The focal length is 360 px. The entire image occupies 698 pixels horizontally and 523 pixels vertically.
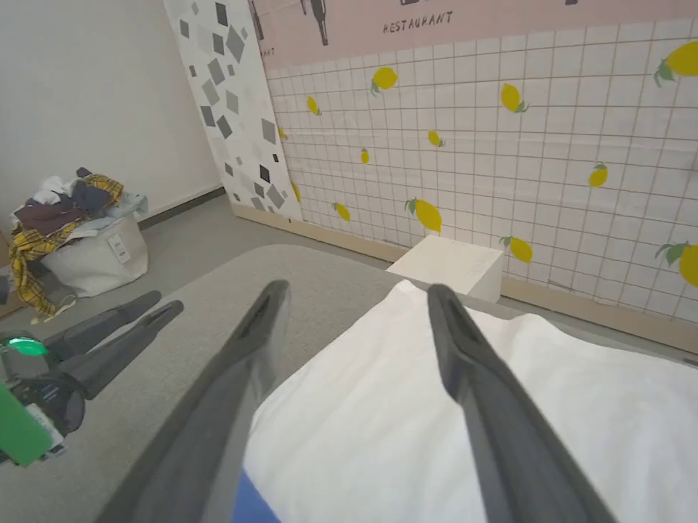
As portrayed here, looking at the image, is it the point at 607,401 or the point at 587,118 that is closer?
the point at 607,401

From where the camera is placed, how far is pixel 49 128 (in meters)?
1.543

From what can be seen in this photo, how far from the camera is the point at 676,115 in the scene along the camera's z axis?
0.594 metres

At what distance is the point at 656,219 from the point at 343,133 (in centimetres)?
81.2

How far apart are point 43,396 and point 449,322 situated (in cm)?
26.8

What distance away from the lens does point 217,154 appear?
1.688 meters

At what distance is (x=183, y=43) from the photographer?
56.71 inches

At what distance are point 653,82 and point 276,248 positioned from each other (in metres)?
0.714

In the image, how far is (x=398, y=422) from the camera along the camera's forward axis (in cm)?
29.3

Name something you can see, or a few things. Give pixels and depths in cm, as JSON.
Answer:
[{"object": "white cloth", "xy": [590, 417], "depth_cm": 27.7}]

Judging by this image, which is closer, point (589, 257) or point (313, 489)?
point (313, 489)

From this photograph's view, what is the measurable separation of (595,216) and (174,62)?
1.991m

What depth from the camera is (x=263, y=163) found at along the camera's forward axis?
1465mm

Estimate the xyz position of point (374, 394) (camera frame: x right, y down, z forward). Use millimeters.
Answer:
(23, 120, 321)

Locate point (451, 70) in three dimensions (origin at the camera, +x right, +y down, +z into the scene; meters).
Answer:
(0.234, -0.434, 0.808)

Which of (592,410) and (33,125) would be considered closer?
(592,410)

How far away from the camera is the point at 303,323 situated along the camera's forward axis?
43.1 cm

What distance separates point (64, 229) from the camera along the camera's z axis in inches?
52.67
